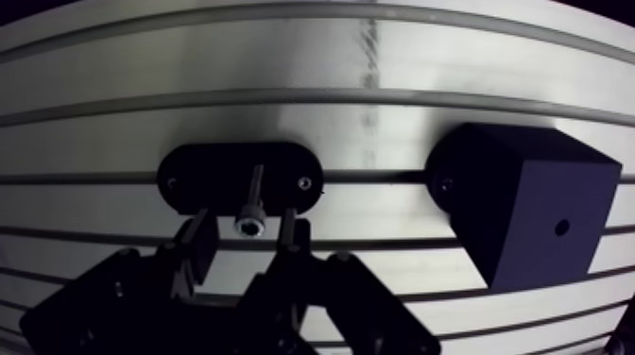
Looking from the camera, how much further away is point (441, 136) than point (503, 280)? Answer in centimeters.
roughly 4.3 cm
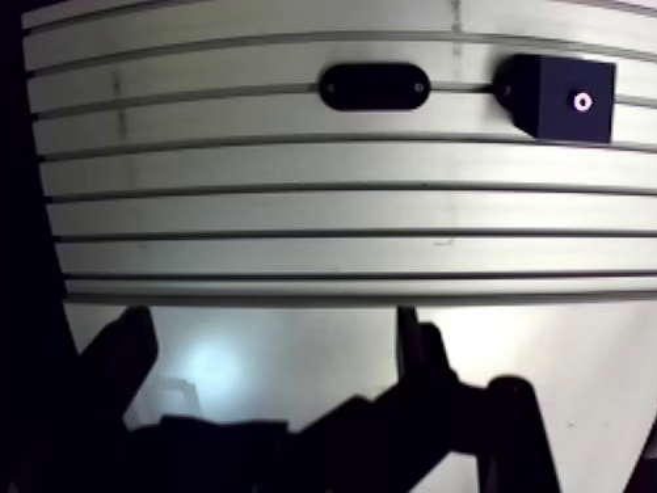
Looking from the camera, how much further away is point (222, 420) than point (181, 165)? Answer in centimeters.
roughly 10.7 cm
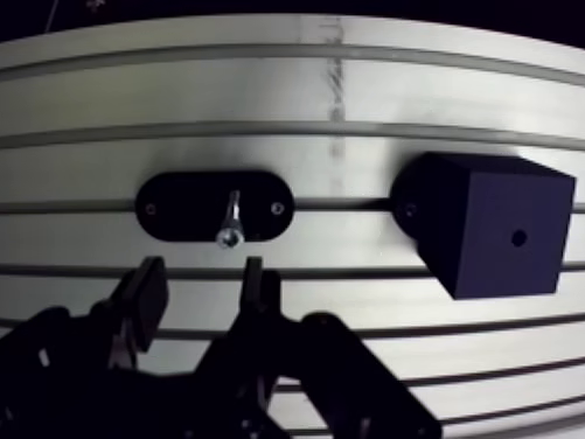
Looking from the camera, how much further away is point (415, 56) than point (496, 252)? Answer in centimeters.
roughly 4.2 cm
